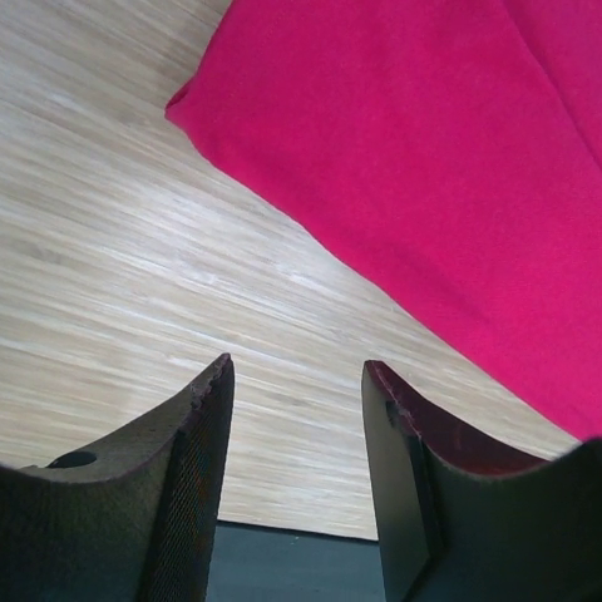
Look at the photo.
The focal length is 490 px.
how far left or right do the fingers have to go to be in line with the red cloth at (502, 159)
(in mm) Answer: I'd say 92mm right.
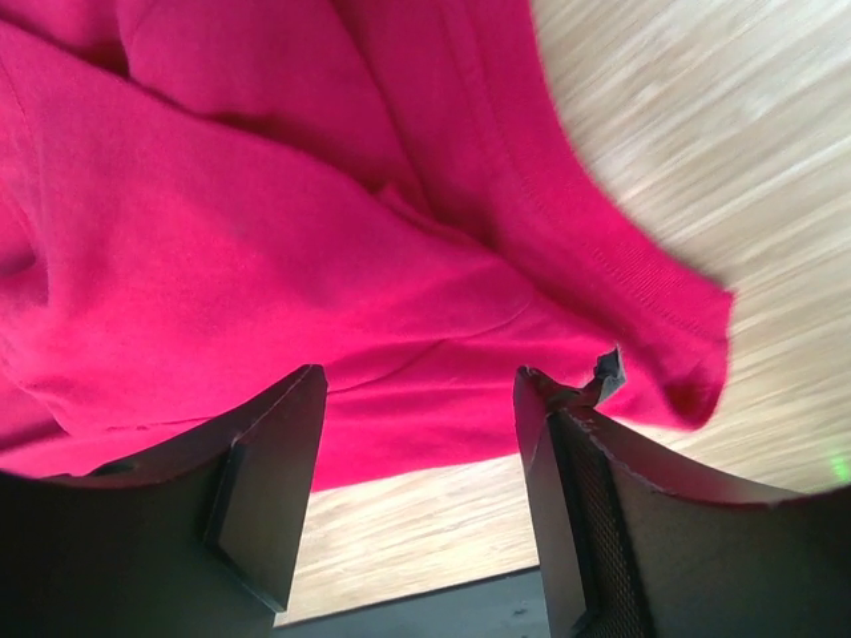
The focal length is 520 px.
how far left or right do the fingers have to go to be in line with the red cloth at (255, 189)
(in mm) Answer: I'd say 48mm left.
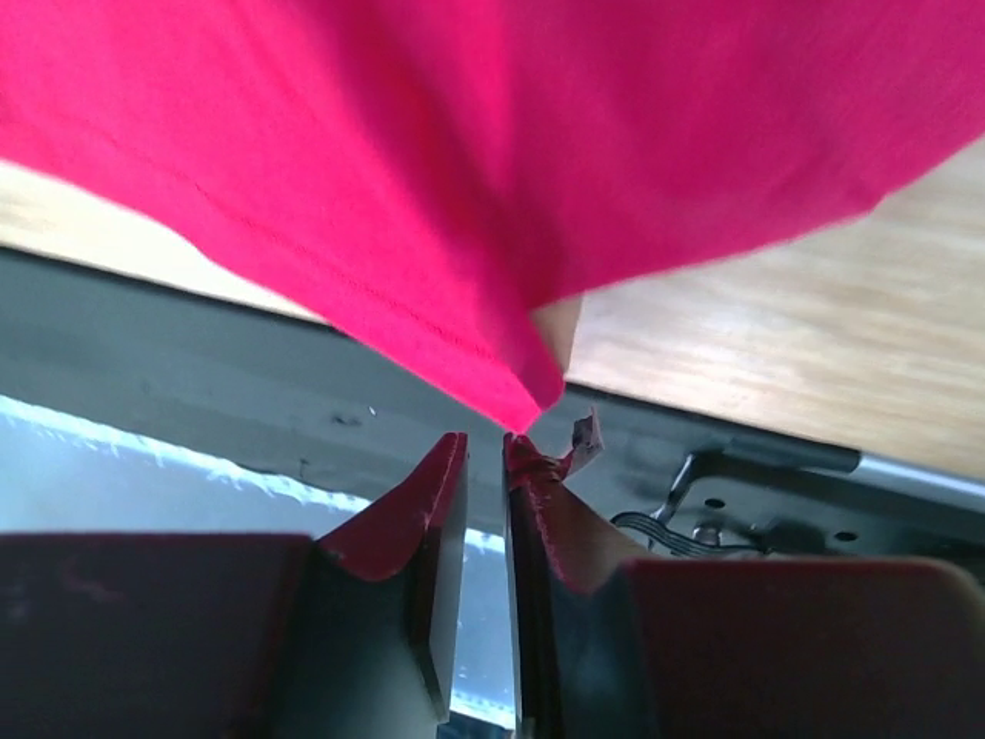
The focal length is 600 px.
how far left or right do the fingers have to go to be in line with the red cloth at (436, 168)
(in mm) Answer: I'd say 10mm left.
